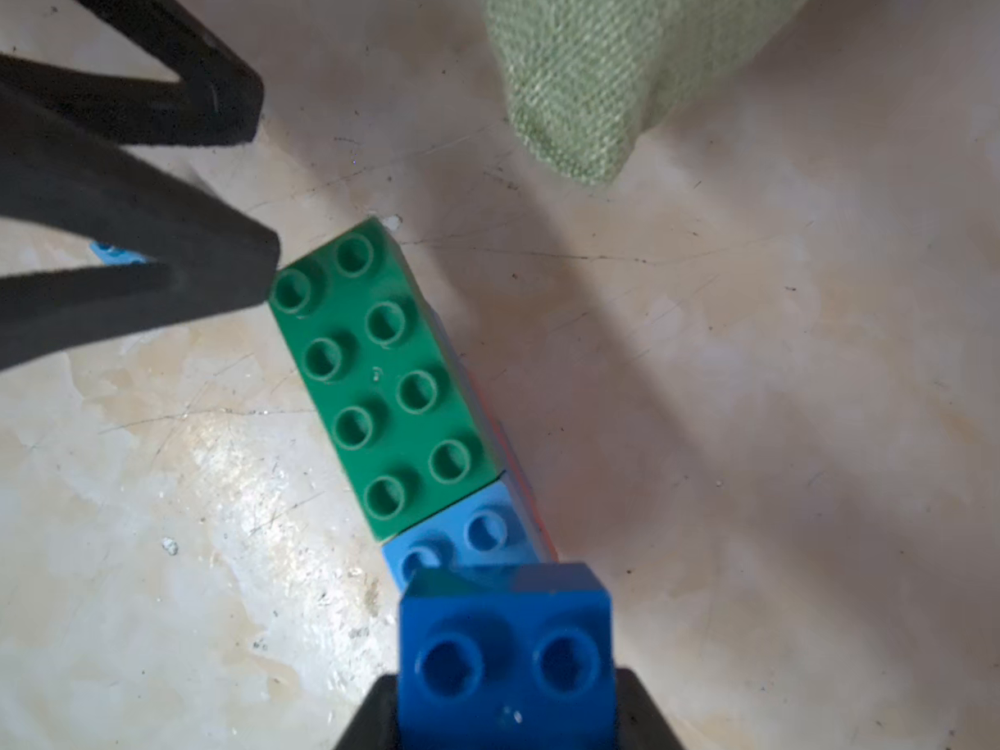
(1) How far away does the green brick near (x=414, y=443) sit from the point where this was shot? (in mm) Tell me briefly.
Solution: The distance between the lens and the green brick near (x=414, y=443) is 130 mm.
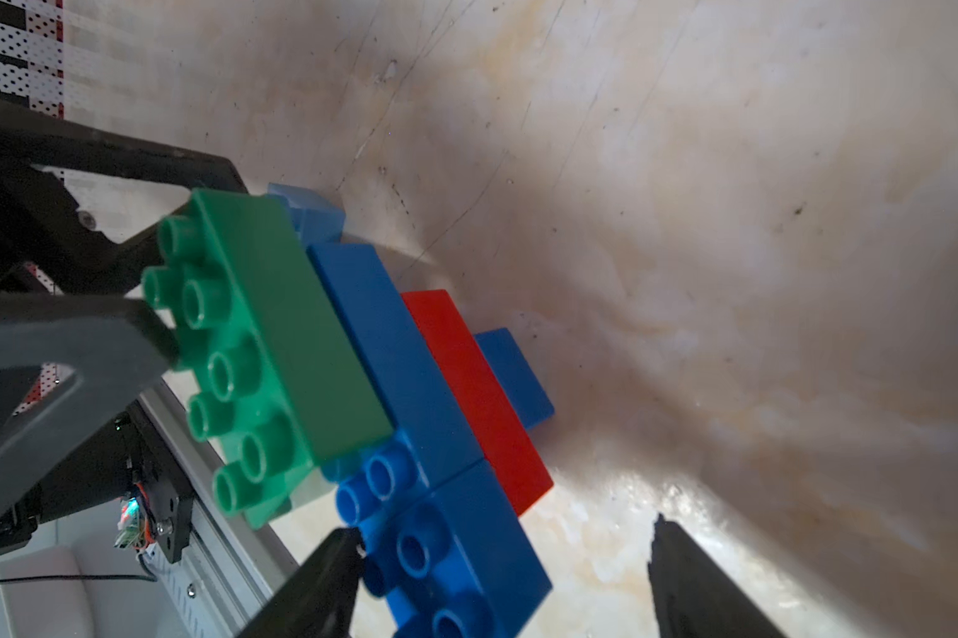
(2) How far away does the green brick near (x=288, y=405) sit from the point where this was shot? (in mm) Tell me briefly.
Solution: The distance between the lens and the green brick near (x=288, y=405) is 83 mm.
